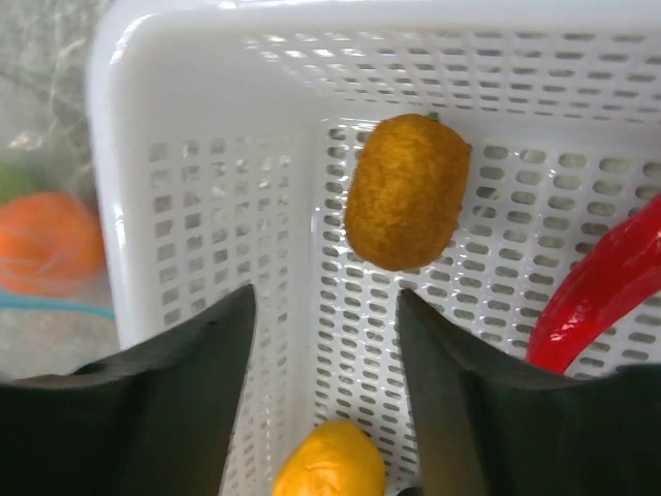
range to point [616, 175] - 17.0 cm
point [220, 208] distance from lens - 18.5 cm
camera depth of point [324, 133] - 21.5 cm
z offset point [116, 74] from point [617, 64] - 3.0 cm
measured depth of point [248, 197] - 19.7 cm
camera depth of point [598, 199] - 17.5 cm
